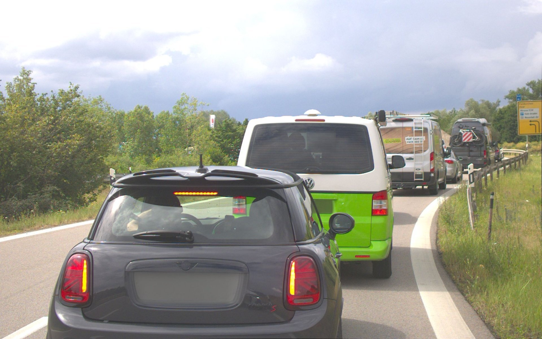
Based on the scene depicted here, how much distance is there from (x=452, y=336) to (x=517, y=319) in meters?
0.71

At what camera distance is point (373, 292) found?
1064cm

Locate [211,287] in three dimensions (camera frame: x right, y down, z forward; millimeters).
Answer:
(-313, 653, 5249)

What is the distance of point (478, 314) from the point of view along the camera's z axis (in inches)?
362

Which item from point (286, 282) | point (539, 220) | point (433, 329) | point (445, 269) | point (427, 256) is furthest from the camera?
point (539, 220)

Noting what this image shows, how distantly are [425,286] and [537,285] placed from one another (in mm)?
1228

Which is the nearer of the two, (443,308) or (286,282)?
(286,282)

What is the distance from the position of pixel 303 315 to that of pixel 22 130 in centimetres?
2510

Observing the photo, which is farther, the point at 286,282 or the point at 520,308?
the point at 520,308

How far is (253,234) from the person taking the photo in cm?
542

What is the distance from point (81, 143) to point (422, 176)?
35.5 ft

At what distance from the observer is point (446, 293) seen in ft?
34.4

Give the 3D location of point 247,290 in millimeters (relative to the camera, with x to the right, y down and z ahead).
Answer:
(-118, 669, 5245)

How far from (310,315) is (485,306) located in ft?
15.5

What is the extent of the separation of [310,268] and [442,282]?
6.41 meters

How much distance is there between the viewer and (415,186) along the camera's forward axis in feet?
99.6

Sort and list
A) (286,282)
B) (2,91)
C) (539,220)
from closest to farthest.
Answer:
(286,282)
(539,220)
(2,91)

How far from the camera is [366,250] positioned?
1072 centimetres

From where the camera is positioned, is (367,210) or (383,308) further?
(367,210)

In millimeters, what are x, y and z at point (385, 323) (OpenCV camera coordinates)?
(1047, 1406, 8682)

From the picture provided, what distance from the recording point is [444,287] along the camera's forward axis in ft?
36.2

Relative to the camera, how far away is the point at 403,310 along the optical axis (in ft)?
31.3

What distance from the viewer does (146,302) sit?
528 cm
